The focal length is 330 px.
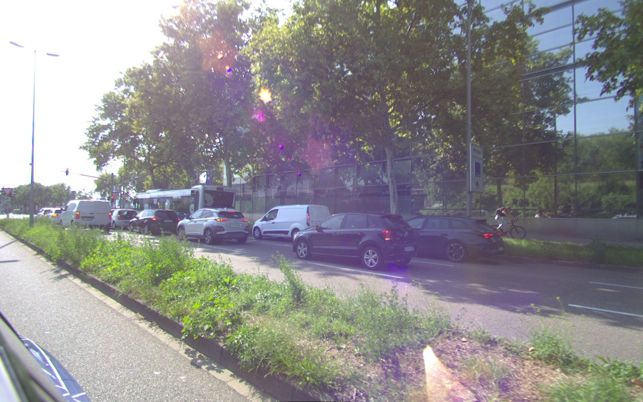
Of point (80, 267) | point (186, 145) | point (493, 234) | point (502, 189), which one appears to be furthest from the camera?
point (186, 145)

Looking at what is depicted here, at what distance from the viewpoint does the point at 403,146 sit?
47.5 ft

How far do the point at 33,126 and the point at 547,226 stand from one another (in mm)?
30222

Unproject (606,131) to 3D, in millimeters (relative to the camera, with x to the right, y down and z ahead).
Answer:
(15610, -3572, 17947)

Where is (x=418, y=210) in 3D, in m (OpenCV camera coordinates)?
(7.73, 0.78, 25.24)

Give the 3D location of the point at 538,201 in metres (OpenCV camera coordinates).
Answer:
(13.27, 0.10, 20.01)

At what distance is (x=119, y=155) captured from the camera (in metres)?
37.6

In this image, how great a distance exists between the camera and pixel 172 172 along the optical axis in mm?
41370

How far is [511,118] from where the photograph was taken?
52.7ft

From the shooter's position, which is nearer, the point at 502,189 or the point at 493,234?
the point at 493,234

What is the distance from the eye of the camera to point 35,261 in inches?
365

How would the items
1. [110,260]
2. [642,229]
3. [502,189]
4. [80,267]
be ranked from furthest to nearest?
1. [502,189]
2. [642,229]
3. [110,260]
4. [80,267]

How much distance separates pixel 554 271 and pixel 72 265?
1175 centimetres

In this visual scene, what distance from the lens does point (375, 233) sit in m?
8.20

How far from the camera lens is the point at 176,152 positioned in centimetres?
2632

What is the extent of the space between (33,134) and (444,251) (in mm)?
22434

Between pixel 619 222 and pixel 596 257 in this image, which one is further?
pixel 619 222

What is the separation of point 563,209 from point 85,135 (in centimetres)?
4081

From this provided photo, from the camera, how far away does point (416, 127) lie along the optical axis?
1557cm

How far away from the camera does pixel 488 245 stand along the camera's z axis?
9.71m

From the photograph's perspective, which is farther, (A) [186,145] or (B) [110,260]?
(A) [186,145]

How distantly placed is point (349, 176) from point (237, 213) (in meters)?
31.8

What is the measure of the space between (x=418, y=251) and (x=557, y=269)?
4.32 m
